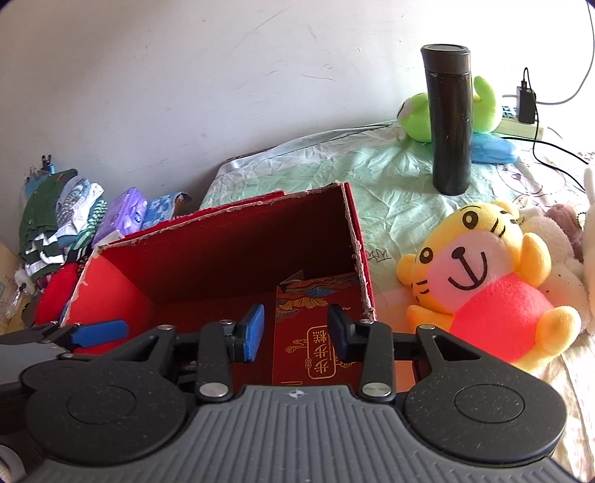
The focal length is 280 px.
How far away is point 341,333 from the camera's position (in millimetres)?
96

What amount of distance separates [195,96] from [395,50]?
1.407 ft

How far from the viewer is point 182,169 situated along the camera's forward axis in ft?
2.153

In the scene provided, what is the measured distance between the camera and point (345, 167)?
456 millimetres

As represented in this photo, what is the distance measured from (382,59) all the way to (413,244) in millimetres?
385

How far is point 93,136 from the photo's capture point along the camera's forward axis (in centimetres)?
56.6

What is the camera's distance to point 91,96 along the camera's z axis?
47.9 centimetres

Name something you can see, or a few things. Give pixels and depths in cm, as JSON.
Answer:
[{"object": "frog", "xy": [416, 115], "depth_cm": 38.0}, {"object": "red packet", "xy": [316, 334], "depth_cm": 22.4}, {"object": "flask", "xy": [449, 118], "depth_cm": 27.6}, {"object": "box", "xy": [111, 289], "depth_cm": 28.1}, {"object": "yellow plush tiger", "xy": [483, 282], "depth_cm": 18.3}]

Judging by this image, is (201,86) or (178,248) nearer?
(178,248)

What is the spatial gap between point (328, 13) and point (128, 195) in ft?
1.872

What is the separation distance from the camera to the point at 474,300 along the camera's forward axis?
0.185 meters

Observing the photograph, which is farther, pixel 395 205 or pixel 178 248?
pixel 395 205

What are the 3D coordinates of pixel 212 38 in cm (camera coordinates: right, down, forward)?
(-17.1, -40.3, 41.9)

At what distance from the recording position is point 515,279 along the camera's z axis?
0.556 feet

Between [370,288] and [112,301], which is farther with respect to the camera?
[112,301]

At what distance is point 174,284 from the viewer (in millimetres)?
320

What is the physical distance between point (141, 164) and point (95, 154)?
0.544 feet

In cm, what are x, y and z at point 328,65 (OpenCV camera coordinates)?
(5.8, -34.6, 46.4)
